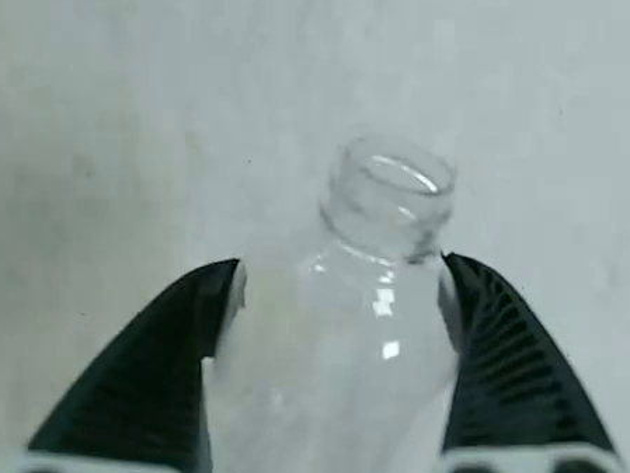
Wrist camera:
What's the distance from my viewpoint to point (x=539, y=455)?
Roughly 0.079 m from the viewpoint.
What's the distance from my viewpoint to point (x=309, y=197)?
Roughly 0.240 m from the viewpoint.
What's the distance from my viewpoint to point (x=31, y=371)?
Roughly 0.213 m from the viewpoint.
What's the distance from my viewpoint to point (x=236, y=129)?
Roughly 0.240 m from the viewpoint.
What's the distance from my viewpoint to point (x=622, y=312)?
Roughly 0.264 m from the viewpoint.
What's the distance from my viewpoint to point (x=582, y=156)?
Roughly 0.273 m from the viewpoint.
